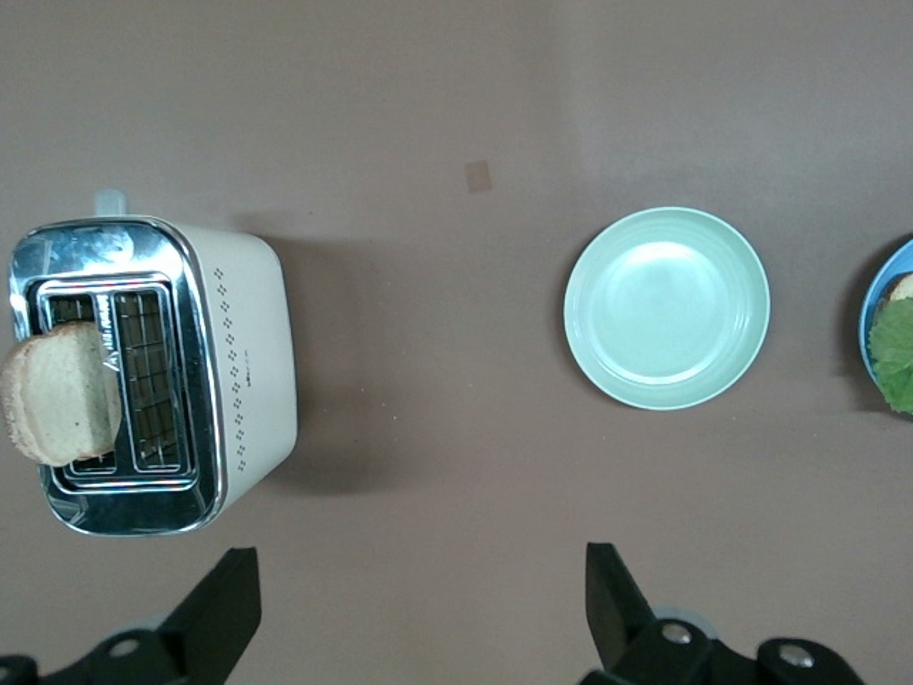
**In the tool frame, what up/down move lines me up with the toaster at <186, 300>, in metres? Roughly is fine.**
Up: 0.08 m.

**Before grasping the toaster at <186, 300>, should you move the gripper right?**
No.

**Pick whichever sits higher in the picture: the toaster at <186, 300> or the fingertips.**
The toaster at <186, 300>.

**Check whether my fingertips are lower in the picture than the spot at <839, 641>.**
No.

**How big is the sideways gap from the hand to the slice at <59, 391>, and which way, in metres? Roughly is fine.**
Left: 0.28 m.

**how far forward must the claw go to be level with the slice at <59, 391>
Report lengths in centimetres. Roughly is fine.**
Approximately 24 cm.

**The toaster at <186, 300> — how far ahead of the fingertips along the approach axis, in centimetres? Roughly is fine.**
Approximately 25 cm.

